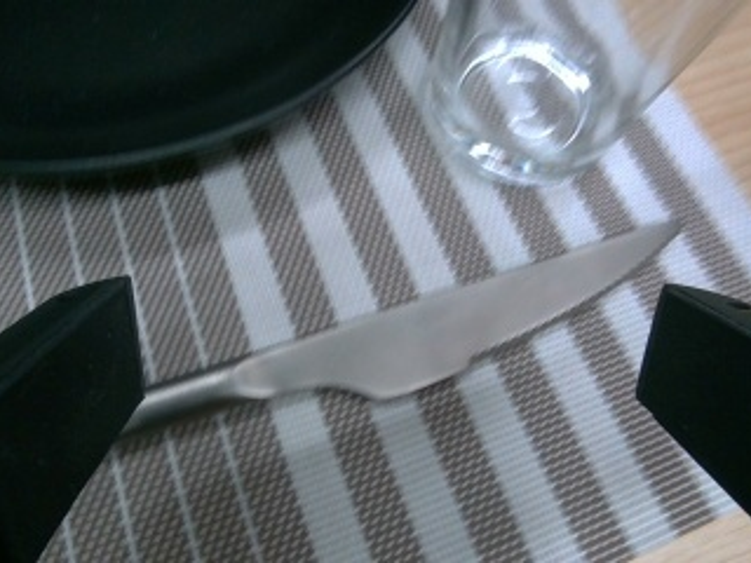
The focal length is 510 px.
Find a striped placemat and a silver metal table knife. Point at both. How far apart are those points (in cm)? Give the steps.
Striped placemat: at (285, 233), depth: about 13.9 cm
Silver metal table knife: at (400, 348), depth: about 12.5 cm
Offset across the image: about 4.2 cm
Depth offset = 13.9 - 12.5 = 1.4 cm
Total distance = sqrt(offset across the image^2 + depth offset^2) = sqrt(4.2^2 + 1.4^2) = 4.4 cm
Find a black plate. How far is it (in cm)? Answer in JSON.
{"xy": [22, 85], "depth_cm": 13.9}
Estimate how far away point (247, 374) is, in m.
0.12
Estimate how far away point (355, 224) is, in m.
0.14
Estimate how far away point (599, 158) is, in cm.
13.9
